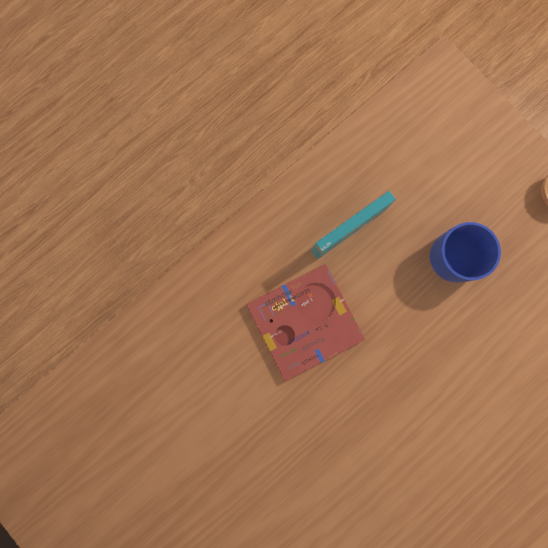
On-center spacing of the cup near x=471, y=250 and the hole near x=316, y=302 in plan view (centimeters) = 17.1
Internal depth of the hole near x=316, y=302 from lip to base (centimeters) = 0.4
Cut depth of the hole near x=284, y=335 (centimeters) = 0.8
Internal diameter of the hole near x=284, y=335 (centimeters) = 2.3
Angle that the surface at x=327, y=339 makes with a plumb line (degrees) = 90
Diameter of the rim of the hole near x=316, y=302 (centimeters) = 4.4
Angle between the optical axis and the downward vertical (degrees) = 6
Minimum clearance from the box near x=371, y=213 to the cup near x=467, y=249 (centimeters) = 6.6
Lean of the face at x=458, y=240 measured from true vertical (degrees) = 90
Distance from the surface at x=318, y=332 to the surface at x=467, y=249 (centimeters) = 19.6
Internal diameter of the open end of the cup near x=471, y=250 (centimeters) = 5.7
